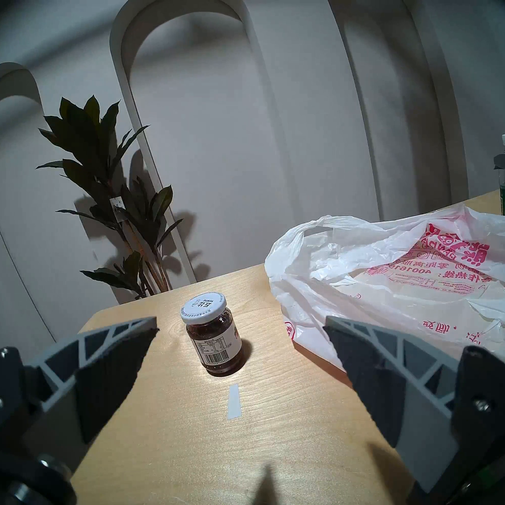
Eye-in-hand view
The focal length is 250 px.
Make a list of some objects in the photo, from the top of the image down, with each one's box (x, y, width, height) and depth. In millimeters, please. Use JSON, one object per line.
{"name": "green potted plant", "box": [37, 96, 145, 202], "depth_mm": 1009}
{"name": "glass jar", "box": [181, 292, 63, 83], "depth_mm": 275}

